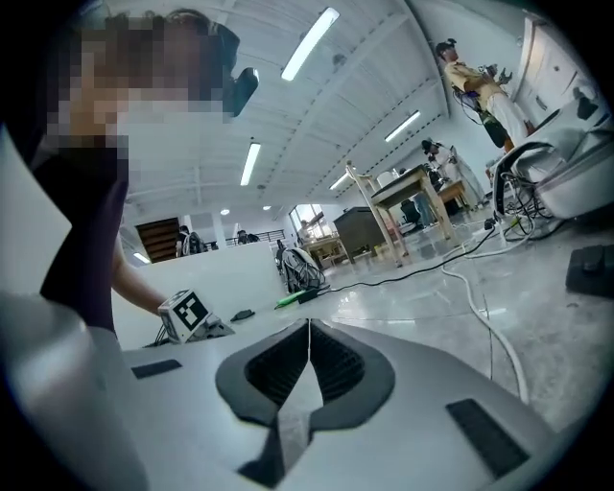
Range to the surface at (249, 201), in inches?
165.9 in

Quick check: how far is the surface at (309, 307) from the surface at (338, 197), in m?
5.224 m

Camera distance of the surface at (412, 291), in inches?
13.9 in

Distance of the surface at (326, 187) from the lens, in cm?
513.8 cm

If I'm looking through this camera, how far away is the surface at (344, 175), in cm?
437.6 cm

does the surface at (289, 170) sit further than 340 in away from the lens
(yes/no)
no

